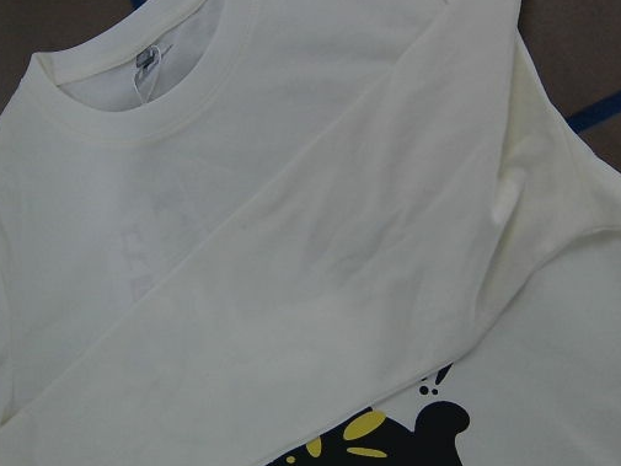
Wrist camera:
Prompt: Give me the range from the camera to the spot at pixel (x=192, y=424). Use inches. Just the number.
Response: 15

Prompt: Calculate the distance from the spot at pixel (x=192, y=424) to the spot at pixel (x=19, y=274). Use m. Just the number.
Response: 0.18

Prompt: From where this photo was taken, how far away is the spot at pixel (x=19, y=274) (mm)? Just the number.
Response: 433

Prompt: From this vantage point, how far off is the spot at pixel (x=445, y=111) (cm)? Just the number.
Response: 30

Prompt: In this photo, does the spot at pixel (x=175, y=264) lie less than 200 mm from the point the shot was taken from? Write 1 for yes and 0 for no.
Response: 0

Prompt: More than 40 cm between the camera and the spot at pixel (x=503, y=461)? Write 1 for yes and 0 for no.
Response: 0

